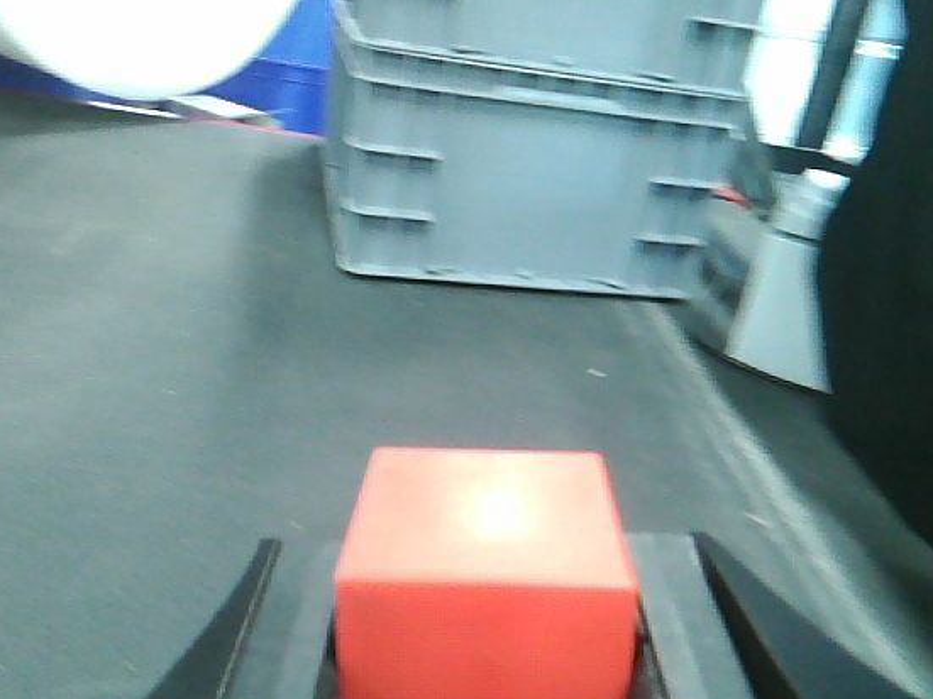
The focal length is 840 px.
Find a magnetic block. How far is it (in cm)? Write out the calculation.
Position in the image: (483, 630)
Endpoints: (334, 622), (639, 622)
Size in the image = 639 - 334 = 305 px
Physical size: about 3.3 cm
Distance from the camera = focal length * physical size / size in the image = 840 * 3.3 / 305 = 9.1 cm
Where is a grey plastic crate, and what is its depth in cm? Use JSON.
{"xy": [527, 154], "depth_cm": 87.4}
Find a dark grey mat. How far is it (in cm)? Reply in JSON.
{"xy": [134, 359], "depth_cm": 66.2}
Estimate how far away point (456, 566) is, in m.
0.09
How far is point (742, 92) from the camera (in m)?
0.88
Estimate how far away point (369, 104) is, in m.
0.82
